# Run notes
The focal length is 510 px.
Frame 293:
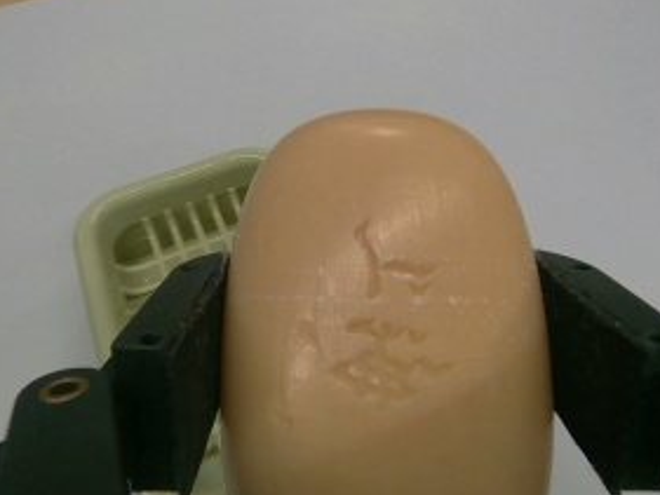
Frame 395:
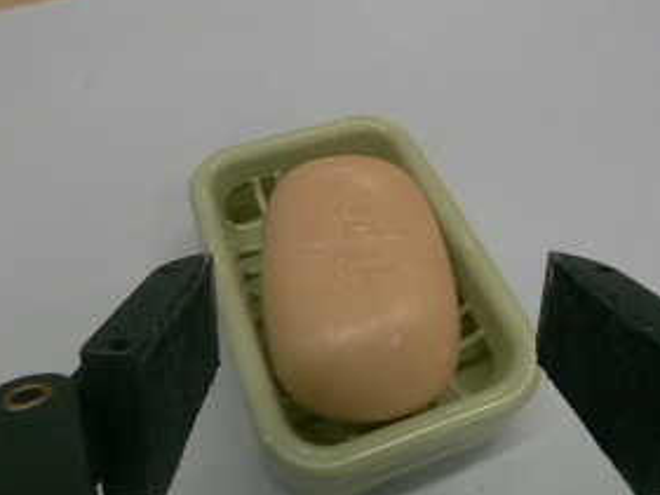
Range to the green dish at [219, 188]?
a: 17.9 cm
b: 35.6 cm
a: 17.9 cm
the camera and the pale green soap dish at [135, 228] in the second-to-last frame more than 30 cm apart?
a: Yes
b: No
b: No
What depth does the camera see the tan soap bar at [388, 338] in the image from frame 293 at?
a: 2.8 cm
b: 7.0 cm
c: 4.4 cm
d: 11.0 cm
b: 7.0 cm
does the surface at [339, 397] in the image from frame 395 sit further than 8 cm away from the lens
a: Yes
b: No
a: Yes
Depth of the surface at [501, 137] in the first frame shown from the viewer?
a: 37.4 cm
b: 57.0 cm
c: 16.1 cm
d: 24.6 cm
d: 24.6 cm
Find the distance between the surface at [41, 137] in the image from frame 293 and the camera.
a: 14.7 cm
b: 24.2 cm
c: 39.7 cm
b: 24.2 cm
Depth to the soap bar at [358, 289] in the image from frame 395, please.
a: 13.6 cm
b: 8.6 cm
a: 13.6 cm
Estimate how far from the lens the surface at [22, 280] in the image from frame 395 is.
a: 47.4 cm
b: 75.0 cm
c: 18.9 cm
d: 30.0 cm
c: 18.9 cm
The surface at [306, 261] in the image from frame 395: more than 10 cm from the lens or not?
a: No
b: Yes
b: Yes
